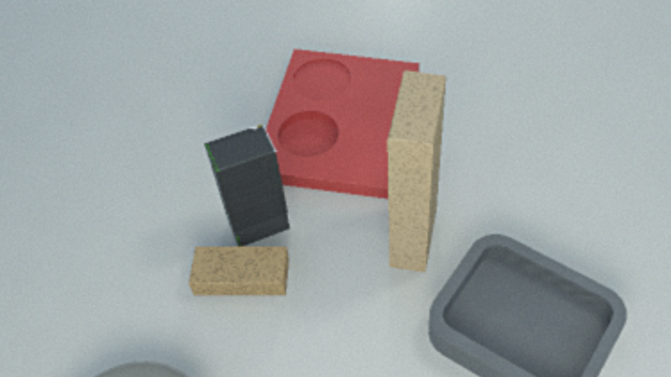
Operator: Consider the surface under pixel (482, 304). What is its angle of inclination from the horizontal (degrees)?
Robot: 0
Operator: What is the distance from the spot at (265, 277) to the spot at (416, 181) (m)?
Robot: 0.137
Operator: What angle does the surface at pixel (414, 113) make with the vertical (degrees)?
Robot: 90
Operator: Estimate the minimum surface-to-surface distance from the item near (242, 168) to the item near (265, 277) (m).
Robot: 0.010
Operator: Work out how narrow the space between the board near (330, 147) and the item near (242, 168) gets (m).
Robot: 0.017
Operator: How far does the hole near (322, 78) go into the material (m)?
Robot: 0.003
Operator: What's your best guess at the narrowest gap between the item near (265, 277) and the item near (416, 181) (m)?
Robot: 0.074
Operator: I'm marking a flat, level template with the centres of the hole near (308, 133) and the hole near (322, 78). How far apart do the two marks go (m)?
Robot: 0.062
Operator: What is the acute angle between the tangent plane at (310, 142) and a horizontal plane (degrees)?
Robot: 0
